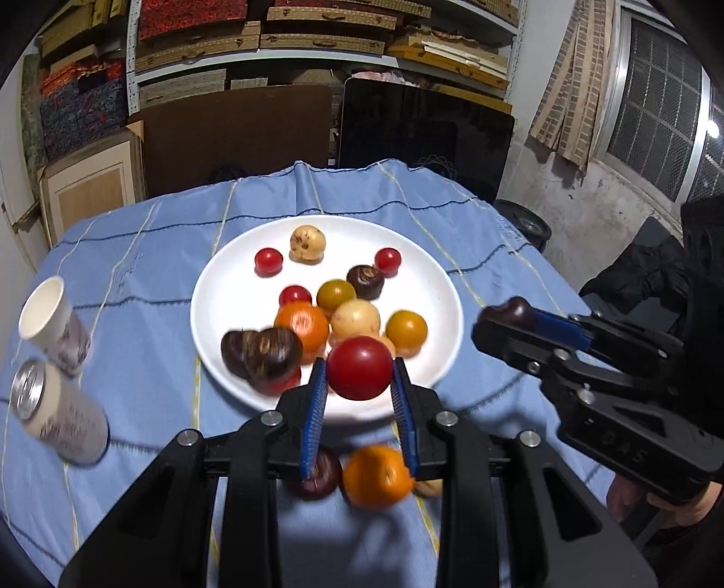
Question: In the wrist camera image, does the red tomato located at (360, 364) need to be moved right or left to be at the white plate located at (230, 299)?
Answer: left

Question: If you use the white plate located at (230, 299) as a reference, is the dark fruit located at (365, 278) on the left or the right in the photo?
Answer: right

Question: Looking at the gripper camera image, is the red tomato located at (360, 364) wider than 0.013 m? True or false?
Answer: true

